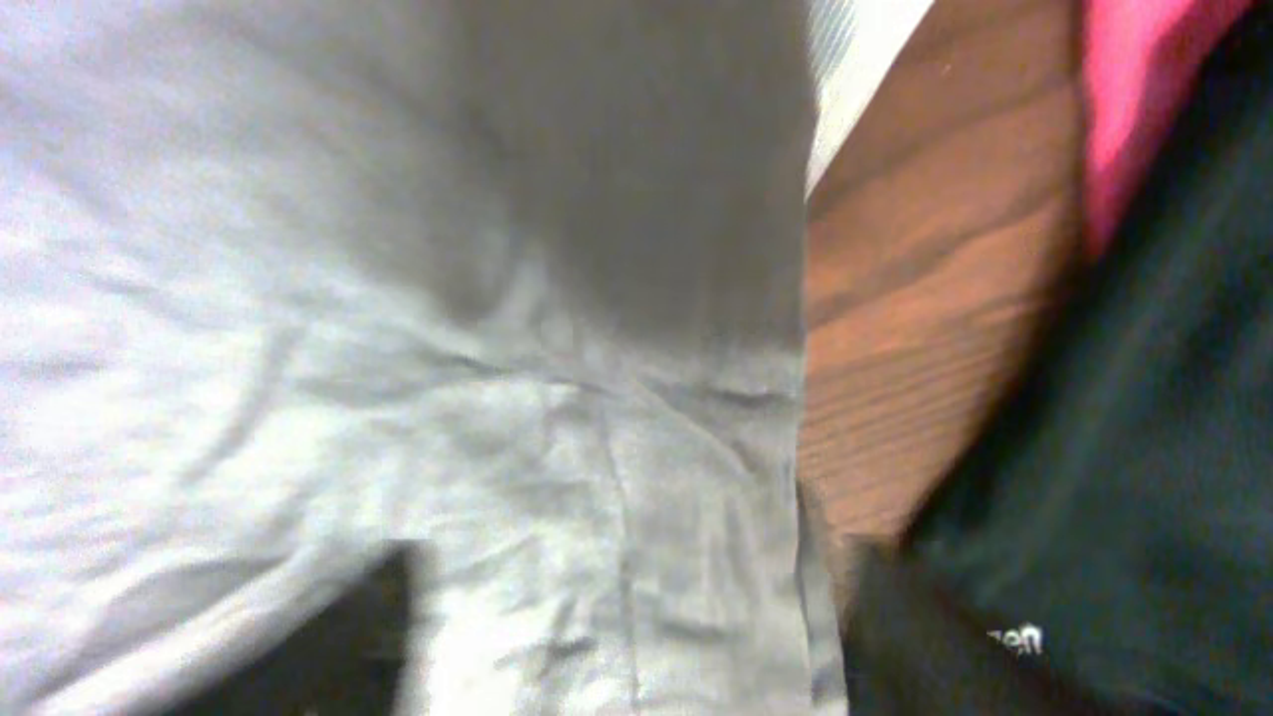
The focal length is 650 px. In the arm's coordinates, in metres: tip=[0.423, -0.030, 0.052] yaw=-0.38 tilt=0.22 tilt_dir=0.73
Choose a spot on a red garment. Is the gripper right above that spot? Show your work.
Red garment: at (1150, 36)
Where the gripper would land: (606, 439)
Gap right in the image ≈ 0.116 m
Gap up in the image ≈ 0.090 m
Image right, in the arm's axes = (cos(yaw), sin(yaw)) = (cos(-0.38), sin(-0.38)) = (0.929, -0.371)
Image up, in the arm's axes = (-sin(yaw), cos(yaw)) = (0.371, 0.929)
Move = gap right * image right + gap up * image up = 0.116 * (0.929, -0.371) + 0.090 * (0.371, 0.929) = (0.141, 0.041) m
Goal = tip + move = (0.423, -0.030) + (0.141, 0.041) = (0.564, 0.011) m
Distance to move = sqrt(0.141^2 + 0.041^2) = 0.147 m
Lined up (within 0.02 m)? 0.147 >= 0.02, so no
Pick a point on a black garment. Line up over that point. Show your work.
Black garment: at (1089, 530)
Where the gripper would land: (606, 439)
Gap right in the image ≈ 0.126 m
Gap up in the image ≈ -0.026 m
Image right, in the arm's axes = (cos(yaw), sin(yaw)) = (cos(-0.38), sin(-0.38)) = (0.929, -0.371)
Image up, in the arm's axes = (-sin(yaw), cos(yaw)) = (0.371, 0.929)
Move = gap right * image right + gap up * image up = 0.126 * (0.929, -0.371) + (-0.026) * (0.371, 0.929) = (0.107, -0.071) m
Goal = tip + move = (0.423, -0.030) + (0.107, -0.071) = (0.530, -0.101) m
Distance to move = sqrt(0.107^2 + (-0.071)^2) = 0.128 m
Lined up to begin with (within 0.02 m)? 0.128 >= 0.02, so no
